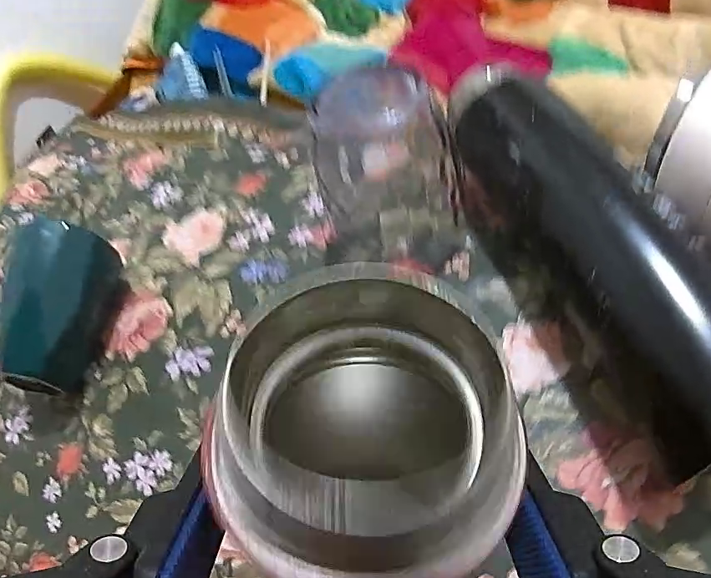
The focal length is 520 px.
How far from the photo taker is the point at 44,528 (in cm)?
22.4

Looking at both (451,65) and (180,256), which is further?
(451,65)

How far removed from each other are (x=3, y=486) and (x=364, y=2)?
2.334 ft

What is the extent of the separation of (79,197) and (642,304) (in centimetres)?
57.6

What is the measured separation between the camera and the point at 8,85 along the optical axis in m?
1.040

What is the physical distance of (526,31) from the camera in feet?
1.682

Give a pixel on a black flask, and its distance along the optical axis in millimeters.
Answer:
(614, 286), 162 millimeters

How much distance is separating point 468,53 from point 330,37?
0.208 metres

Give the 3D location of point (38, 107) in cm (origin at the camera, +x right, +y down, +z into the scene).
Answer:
(-86.5, -51.2, 116.2)

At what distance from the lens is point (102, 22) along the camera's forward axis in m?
1.292

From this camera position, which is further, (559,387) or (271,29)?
(271,29)

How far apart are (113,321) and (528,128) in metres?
0.256

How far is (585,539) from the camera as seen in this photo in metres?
0.074

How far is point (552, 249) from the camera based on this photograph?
191mm

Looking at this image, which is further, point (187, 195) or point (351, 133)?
point (187, 195)

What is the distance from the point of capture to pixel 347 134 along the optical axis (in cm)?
19.9

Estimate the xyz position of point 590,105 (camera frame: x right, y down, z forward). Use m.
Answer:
(0.207, -0.165, 0.405)

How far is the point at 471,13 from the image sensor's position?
0.510 metres
